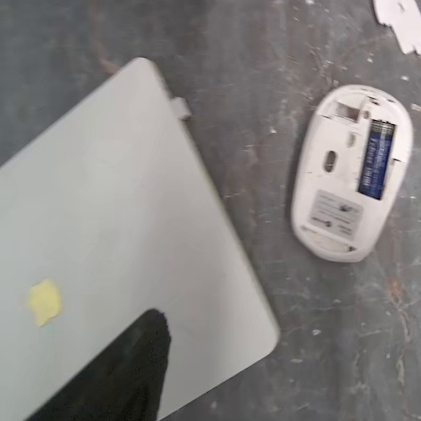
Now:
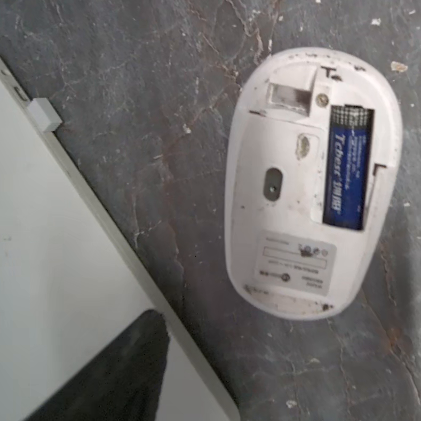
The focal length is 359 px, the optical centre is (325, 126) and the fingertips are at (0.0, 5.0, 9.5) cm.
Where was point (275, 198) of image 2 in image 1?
[330, 170]
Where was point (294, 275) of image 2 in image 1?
[334, 223]
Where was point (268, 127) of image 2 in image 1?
[332, 126]
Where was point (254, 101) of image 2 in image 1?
[325, 110]
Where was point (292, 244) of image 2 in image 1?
[335, 201]
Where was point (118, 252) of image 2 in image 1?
[215, 203]
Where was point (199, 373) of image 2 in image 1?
[259, 296]
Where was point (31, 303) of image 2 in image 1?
[147, 233]
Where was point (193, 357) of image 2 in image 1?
[256, 284]
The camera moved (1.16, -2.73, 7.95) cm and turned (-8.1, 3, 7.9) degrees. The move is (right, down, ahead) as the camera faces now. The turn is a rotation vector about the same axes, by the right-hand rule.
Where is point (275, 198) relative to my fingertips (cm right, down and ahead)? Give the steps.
Match in image 1: (330, 170)
Lens distortion: small
Corrected for the turn = (330, 170) rotated by (8.1, -3, -7.9) degrees = (314, 119)
Parallax in y = 119 - 198 = -79 px
Pixels from centre = 119 - 126 = -7 px
Depth = (focal length * move down - pixels from centre * move ahead) / parallax = (359 * (-2.73) - (-7) * 7.95) / (-79) = (-980.07 - (-55.65)) / (-79) = -924.42 / (-79) = 11.7 cm
Right of the camera = (x - centre x) * depth / focal length = (275 - 325) * 11.7 / 359 = -1.6 cm
Down from the camera = (y - centre y) * depth / focal length = (198 - 126) * 11.7 / 359 = 2.3 cm
Offset = (right, down, depth) - fingertips = (-1.6, 2.3, 11.7) - (0.0, 5.0, 9.5) = (-1.6, -2.7, 2.2) cm
Would closing now pinch that exact spot? no
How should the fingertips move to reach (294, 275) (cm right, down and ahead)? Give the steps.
Match in image 1: (334, 223)
Lens distortion: small
Corrected for the turn = (334, 223) rotated by (8.1, -3, -7.9) degrees = (325, 169)
Parallax in y = 169 - 275 = -106 px
Pixels from centre = 169 - 126 = 43 px
Depth = (focal length * move down - pixels from centre * move ahead) / parallax = (359 * (-2.73) - 43 * 7.95) / (-106) = (-980.07 - 341.85) / (-106) = -1321.92 / (-106) = 12.5 cm
Right of the camera ≈ -1.1 cm
Down from the camera ≈ 4.9 cm
Offset = (right, down, depth) - fingertips = (-1.1, 4.9, 12.5) - (0.0, 5.0, 9.5) = (-1.1, -0.1, 3.0) cm
Would closing now pinch that exact spot? no
